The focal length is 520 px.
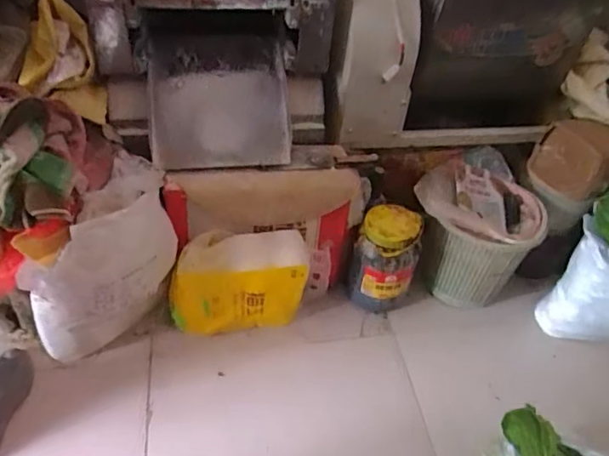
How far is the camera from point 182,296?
123.2cm

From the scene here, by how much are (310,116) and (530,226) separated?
2.025 feet

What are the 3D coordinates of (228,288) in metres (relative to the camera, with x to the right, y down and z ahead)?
(-0.176, 0.140, 1.203)

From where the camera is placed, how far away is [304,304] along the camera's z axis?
1.393 metres

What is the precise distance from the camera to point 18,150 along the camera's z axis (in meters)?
0.957

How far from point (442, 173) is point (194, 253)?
65.9 cm

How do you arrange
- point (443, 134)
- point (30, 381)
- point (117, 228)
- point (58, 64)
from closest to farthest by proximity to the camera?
1. point (117, 228)
2. point (58, 64)
3. point (30, 381)
4. point (443, 134)

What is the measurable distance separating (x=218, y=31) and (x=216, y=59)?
3.05 inches

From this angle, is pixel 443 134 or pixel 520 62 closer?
pixel 520 62

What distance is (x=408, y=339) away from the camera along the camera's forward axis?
137.8cm

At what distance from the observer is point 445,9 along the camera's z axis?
1163 mm

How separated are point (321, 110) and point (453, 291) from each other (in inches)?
24.29

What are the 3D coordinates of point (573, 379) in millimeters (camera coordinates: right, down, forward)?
(650, 367, 1260)

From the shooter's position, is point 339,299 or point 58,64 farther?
point 339,299

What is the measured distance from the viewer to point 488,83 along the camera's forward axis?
4.215 ft

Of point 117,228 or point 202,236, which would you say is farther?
point 202,236

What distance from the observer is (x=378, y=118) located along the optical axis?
1.287 m

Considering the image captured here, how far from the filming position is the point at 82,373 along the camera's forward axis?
49.06 inches

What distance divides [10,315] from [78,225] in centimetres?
52.5

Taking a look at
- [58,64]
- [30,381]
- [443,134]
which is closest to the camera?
[58,64]

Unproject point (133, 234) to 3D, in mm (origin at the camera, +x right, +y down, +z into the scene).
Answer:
(-340, 13, 1033)

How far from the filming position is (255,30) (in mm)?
1172

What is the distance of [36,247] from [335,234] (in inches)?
25.85
